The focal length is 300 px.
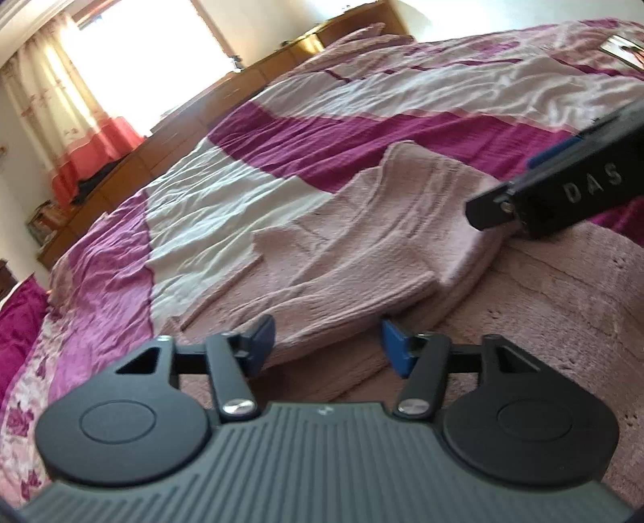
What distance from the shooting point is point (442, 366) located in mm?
77

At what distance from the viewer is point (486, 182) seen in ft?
0.642

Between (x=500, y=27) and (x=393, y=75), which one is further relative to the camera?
(x=500, y=27)

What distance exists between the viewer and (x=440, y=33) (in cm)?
147.5

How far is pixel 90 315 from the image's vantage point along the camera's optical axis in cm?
53.0

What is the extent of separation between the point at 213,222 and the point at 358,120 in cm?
29.9

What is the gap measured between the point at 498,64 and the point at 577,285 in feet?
1.403

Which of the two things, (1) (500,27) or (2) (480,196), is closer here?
(2) (480,196)

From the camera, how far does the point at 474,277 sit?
157 millimetres

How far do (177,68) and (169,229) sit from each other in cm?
236.3

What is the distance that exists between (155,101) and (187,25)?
783 mm

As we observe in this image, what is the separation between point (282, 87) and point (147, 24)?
229.6cm

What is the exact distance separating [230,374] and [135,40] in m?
3.011

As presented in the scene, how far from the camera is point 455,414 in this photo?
54 millimetres

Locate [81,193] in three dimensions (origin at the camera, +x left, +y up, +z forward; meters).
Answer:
(1.781, 0.393, 1.605)

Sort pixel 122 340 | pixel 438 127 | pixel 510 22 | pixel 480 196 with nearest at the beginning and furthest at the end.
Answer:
1. pixel 480 196
2. pixel 438 127
3. pixel 122 340
4. pixel 510 22

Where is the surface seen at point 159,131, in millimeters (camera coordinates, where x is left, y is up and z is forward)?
(1191, 831, 1790)

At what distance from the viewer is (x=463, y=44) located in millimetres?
509

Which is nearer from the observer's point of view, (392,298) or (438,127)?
(392,298)

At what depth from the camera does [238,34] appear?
2135 millimetres

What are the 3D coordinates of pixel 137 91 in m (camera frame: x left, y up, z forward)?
(1.621, 1.341, 1.938)

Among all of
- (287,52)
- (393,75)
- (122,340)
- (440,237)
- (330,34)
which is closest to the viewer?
(440,237)

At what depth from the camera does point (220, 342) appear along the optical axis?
0.310 feet
